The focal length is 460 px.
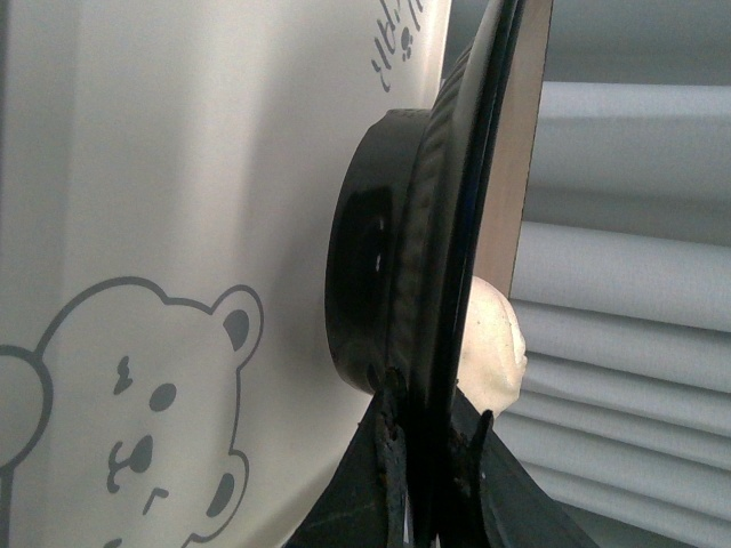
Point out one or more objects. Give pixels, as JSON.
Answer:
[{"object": "plate", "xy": [377, 264]}, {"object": "cream bun", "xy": [499, 341]}]

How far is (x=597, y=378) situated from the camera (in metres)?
0.324

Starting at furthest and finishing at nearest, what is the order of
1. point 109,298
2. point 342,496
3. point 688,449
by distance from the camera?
1. point 688,449
2. point 109,298
3. point 342,496

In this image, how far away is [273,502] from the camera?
22.1cm

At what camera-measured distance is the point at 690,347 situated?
0.298m

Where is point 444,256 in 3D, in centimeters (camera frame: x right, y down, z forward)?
(1.2, -0.4, 7.2)

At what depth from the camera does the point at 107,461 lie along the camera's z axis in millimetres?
128

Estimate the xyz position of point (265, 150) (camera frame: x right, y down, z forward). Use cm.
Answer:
(-3.7, -4.8, 16.8)

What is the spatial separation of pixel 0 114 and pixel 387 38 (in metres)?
0.229

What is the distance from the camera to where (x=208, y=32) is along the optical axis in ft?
0.457

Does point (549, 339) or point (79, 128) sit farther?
point (549, 339)

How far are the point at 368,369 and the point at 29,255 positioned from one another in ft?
0.304

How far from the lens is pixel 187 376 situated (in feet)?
0.501

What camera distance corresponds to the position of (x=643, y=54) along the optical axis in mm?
333

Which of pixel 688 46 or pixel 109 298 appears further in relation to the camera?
pixel 688 46

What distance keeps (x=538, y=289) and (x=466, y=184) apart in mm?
296

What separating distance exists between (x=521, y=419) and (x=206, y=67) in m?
0.326

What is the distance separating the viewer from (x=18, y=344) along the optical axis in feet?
0.323
